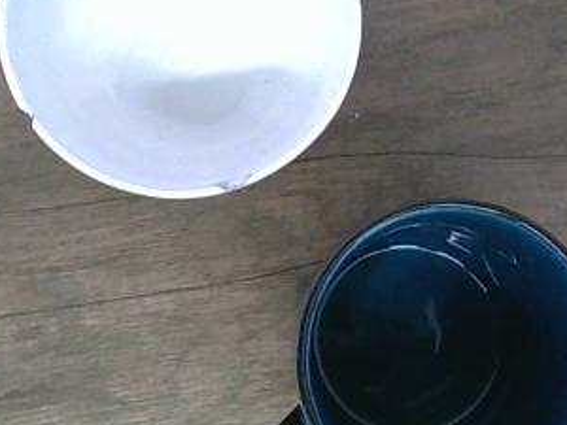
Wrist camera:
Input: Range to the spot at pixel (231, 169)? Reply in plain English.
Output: The distance between the lens and the spot at pixel (231, 169) is 24.1 cm.
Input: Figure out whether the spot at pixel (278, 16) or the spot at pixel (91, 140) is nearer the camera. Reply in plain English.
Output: Comparing the spot at pixel (91, 140) and the spot at pixel (278, 16), the smaller distance from the camera belongs to the spot at pixel (91, 140).
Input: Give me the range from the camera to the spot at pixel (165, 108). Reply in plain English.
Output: The camera is separated from the spot at pixel (165, 108) by 28.9 cm.
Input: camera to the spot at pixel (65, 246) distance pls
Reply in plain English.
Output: The z-distance from the camera to the spot at pixel (65, 246) is 29.0 cm.
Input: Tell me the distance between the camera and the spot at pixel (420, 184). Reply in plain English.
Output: Relative to the camera, the spot at pixel (420, 184) sits at a depth of 29.6 cm.
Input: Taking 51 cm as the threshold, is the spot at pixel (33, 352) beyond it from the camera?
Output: No.
